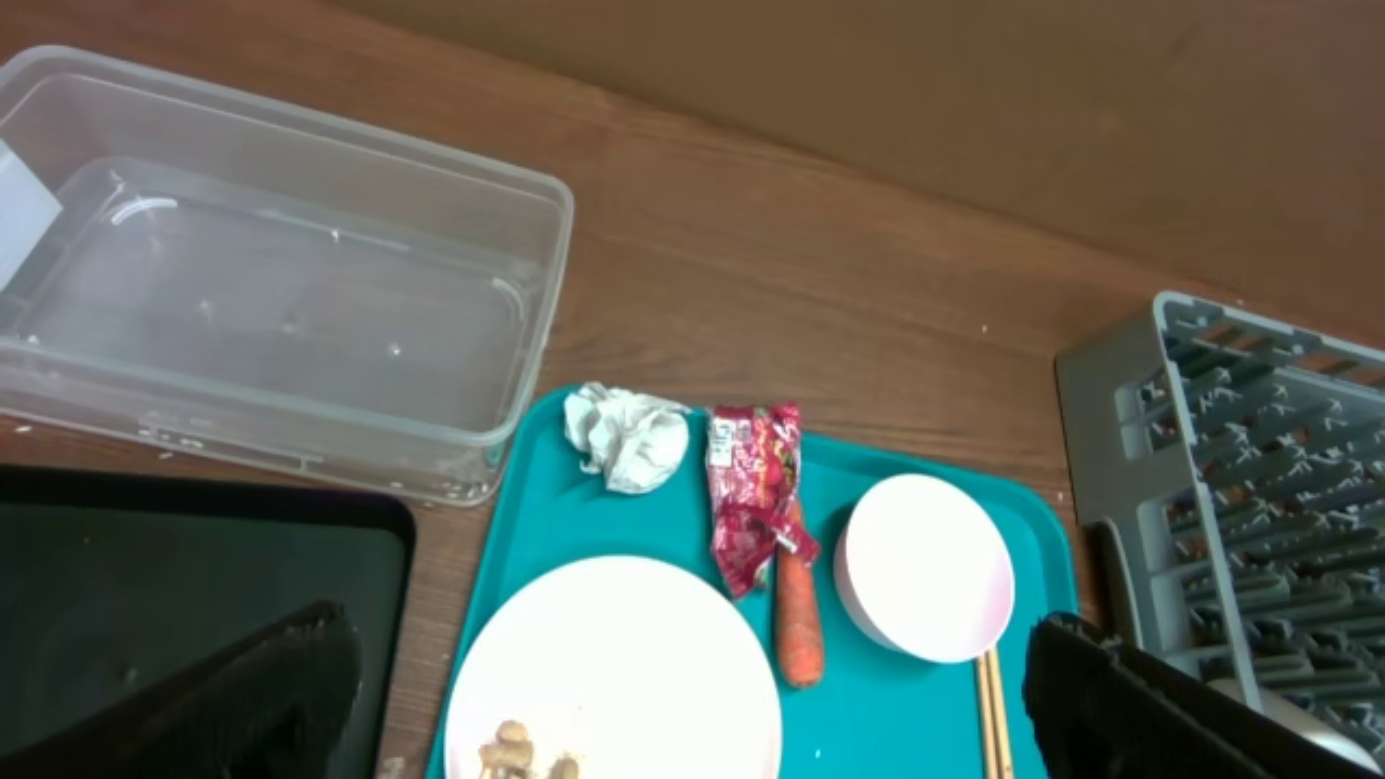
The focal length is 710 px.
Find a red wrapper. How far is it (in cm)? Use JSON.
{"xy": [752, 433], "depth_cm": 47.6}
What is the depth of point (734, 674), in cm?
42.1
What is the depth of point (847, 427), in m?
0.539
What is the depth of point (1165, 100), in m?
0.568
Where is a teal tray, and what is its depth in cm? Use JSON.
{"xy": [905, 734], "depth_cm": 44.4}
